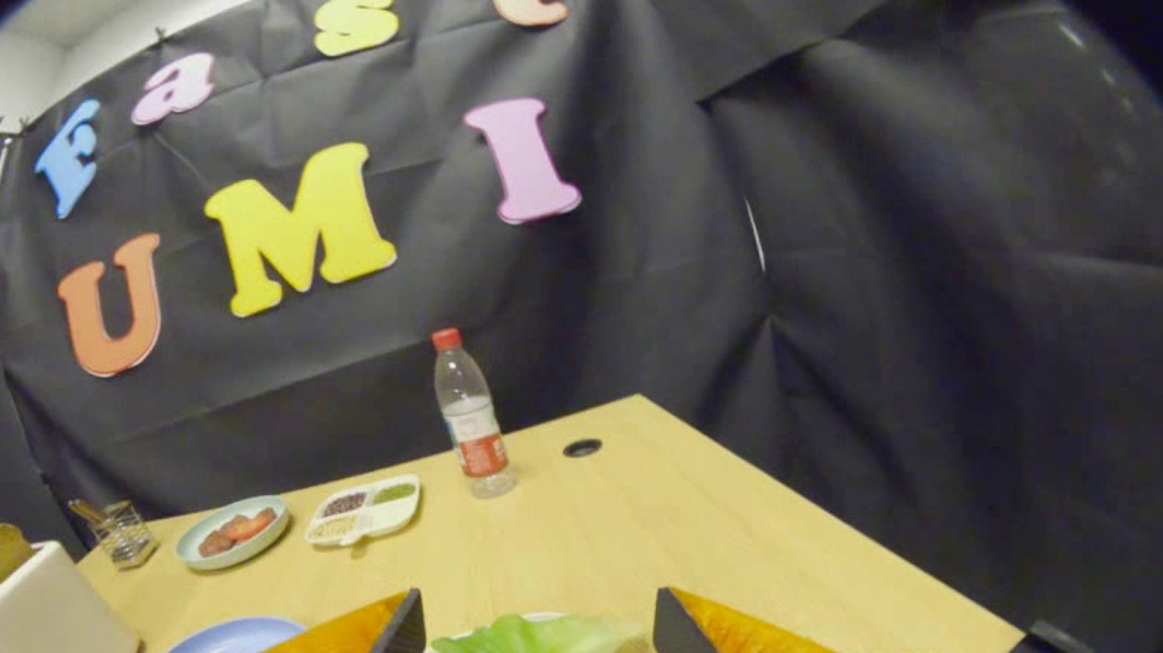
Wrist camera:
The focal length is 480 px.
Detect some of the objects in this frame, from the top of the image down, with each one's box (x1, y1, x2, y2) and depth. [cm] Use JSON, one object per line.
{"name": "pink foam letter", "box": [464, 97, 582, 224], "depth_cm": 89.1}
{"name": "yellow foam letter", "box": [203, 143, 397, 317], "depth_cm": 81.6}
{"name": "plastic bottle", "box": [432, 327, 516, 498], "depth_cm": 56.1}
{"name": "white divided dish", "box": [305, 473, 422, 547], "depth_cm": 57.4}

